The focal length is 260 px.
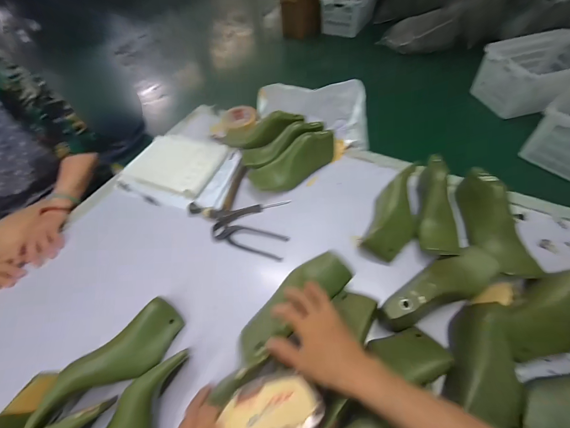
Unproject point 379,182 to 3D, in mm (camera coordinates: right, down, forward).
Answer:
(237, -80, 651)

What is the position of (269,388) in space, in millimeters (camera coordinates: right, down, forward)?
(-21, 227, 338)

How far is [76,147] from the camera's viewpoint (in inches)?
27.77

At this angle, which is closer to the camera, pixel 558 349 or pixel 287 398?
pixel 287 398

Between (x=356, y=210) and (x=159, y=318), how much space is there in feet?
1.585

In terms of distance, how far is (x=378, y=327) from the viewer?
449 millimetres

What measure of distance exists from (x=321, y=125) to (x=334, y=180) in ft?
0.477

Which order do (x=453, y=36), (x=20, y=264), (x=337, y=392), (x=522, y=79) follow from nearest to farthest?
(x=337, y=392), (x=20, y=264), (x=522, y=79), (x=453, y=36)

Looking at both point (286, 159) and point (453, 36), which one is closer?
point (286, 159)

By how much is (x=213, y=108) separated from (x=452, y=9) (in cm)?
232.4

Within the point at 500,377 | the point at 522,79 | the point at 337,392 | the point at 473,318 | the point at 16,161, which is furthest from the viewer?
the point at 522,79

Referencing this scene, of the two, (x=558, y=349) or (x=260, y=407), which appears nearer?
(x=260, y=407)

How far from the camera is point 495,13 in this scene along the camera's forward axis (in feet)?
6.252

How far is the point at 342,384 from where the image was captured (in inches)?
12.48

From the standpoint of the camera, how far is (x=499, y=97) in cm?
178.6

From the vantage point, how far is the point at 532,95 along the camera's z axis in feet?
5.792

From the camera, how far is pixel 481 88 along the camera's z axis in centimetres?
182.2

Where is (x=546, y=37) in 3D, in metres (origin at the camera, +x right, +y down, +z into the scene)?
(1.573, -1.057, 1.556)

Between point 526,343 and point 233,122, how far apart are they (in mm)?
796

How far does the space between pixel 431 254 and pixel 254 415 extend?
41.6cm

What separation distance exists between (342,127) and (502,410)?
71.3 centimetres

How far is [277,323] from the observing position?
0.389 meters

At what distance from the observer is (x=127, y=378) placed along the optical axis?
0.420 meters
